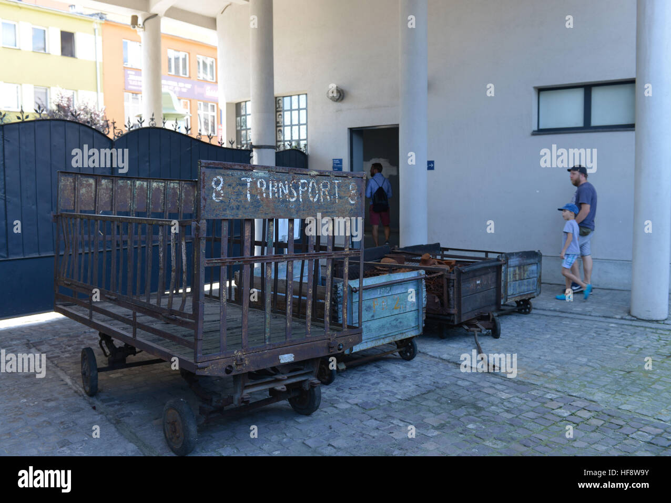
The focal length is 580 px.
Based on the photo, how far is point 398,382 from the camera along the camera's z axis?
6026 millimetres

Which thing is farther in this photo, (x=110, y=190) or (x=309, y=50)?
(x=309, y=50)

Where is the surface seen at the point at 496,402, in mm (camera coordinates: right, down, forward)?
(1501, 1410, 5439)

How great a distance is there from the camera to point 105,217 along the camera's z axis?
5.14m

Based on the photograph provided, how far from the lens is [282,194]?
174 inches

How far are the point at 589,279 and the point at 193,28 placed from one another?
13219 millimetres

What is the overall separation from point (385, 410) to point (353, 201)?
6.23ft

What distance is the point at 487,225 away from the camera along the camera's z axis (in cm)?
1183

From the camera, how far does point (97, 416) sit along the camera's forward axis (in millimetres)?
5063

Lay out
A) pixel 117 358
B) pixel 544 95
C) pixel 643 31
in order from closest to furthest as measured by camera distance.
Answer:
pixel 117 358, pixel 643 31, pixel 544 95

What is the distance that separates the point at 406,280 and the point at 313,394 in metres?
1.95

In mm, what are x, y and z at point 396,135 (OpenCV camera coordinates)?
(1597, -3017, 15170)

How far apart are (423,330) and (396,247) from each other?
1.51 m

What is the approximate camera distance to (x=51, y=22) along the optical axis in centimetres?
3254

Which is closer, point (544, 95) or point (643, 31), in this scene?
point (643, 31)

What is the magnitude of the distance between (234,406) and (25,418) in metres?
1.77

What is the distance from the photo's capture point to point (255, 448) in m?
4.45

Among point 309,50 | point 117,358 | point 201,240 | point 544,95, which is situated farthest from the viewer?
point 309,50

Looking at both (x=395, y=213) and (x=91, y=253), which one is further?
(x=395, y=213)

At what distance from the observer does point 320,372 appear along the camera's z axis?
19.3ft

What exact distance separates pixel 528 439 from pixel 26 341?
6.14 m

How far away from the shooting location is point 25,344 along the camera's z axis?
7252 millimetres

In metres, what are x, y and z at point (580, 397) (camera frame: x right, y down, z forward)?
(2.34, 1.40, 5.56)
